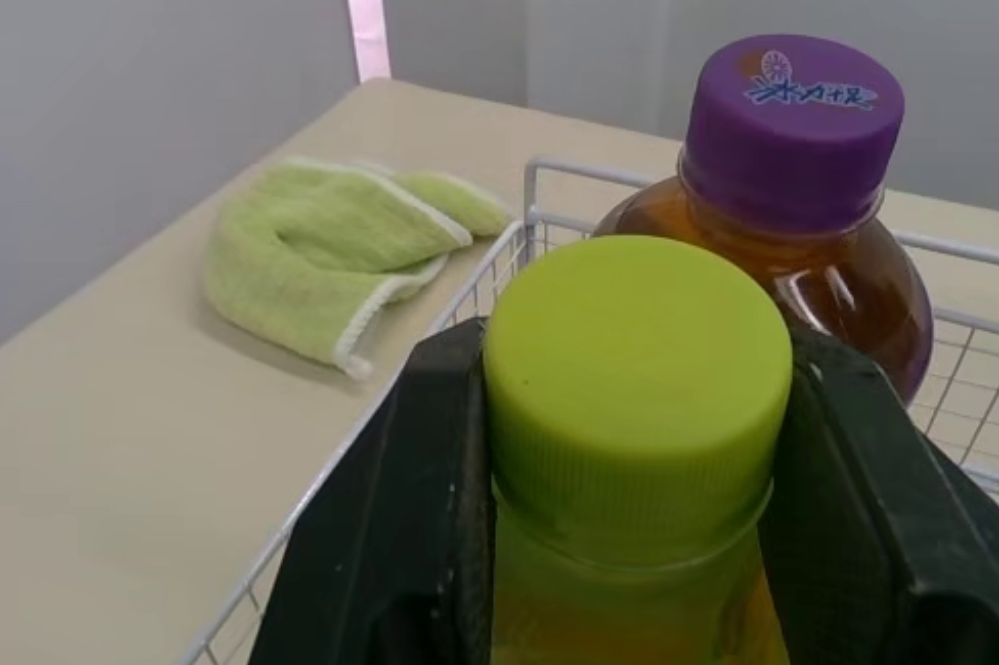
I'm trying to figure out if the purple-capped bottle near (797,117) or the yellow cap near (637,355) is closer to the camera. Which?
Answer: The yellow cap is nearer.
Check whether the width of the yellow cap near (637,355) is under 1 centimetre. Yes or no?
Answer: no
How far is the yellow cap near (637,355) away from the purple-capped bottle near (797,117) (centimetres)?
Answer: I get 4.3 centimetres.
